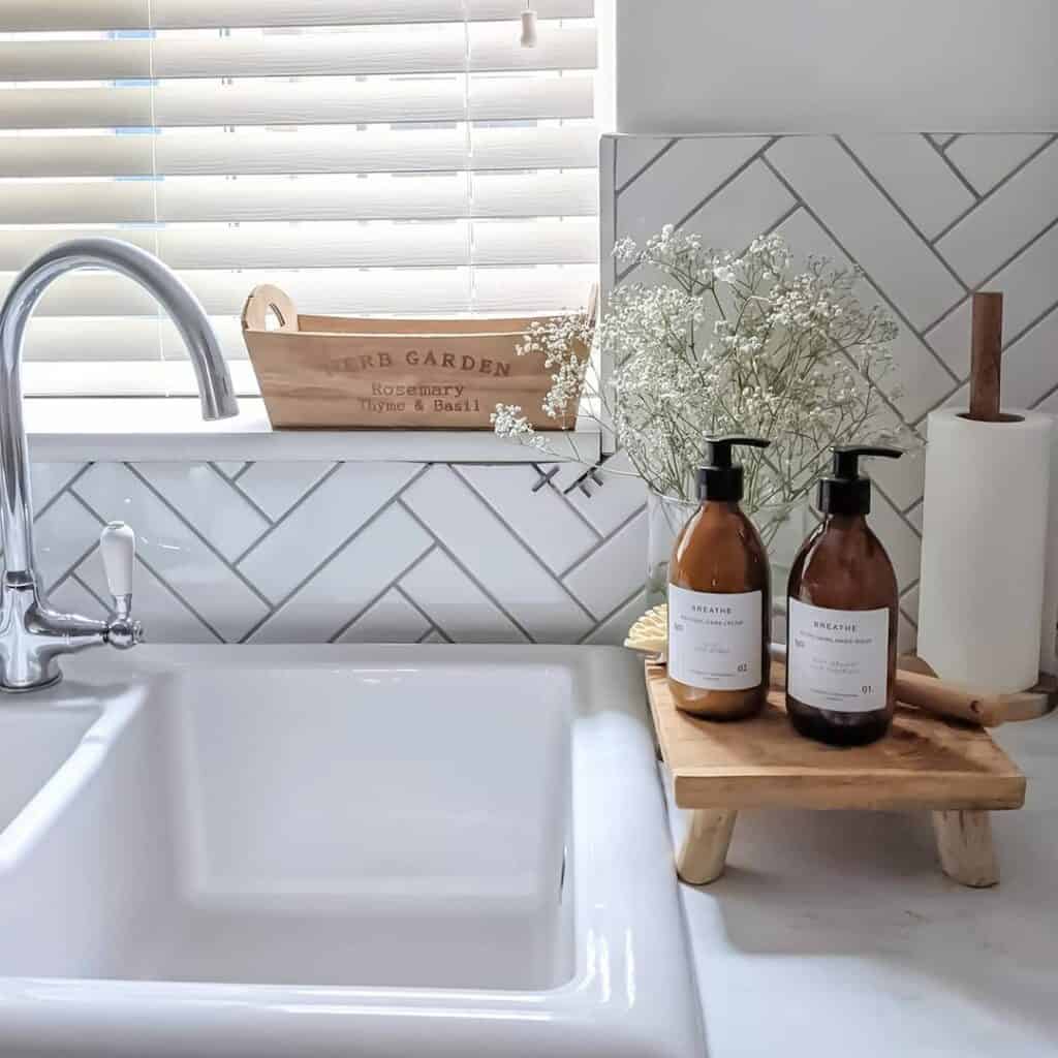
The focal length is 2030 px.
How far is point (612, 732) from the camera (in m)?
1.61
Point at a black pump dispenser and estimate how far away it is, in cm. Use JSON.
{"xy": [848, 480], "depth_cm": 140.3}
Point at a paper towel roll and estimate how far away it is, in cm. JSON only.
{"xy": [984, 548], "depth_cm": 163.4}
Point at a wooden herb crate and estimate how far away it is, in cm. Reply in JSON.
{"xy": [389, 370], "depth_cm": 177.4}
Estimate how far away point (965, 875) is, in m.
1.40
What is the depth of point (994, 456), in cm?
161.6
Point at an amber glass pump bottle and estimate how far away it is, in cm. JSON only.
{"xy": [841, 617], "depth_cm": 139.5}
